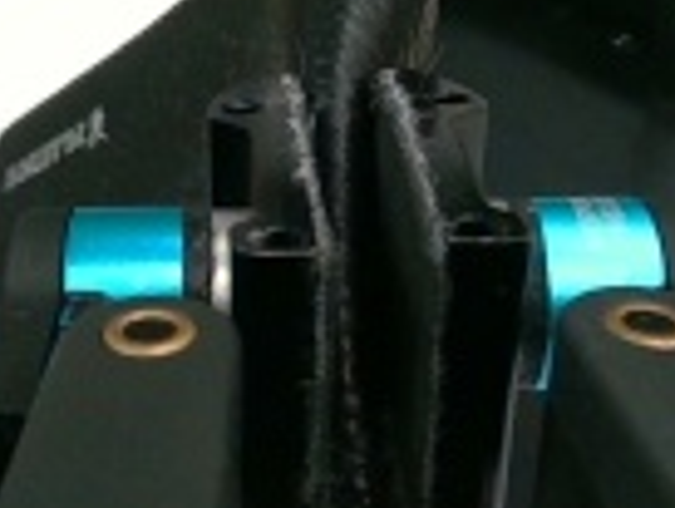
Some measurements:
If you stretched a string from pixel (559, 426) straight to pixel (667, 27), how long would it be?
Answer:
9.7 in
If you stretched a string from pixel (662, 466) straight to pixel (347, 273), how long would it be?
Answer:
1.9 in
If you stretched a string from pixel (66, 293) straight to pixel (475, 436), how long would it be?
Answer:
1.4 in
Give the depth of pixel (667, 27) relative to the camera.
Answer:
11.9 in
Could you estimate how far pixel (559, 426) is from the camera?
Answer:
3.1 in
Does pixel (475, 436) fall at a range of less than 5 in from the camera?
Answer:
yes
